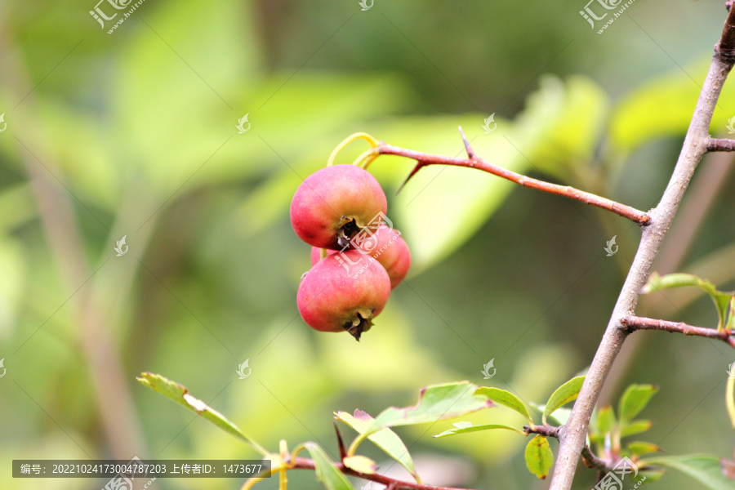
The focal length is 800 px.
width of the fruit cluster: 0.6 in
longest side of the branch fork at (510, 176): 1.6 in
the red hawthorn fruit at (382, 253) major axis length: 0.7 in
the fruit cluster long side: 1.2 in
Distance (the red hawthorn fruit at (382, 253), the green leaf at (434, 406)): 1.5 in
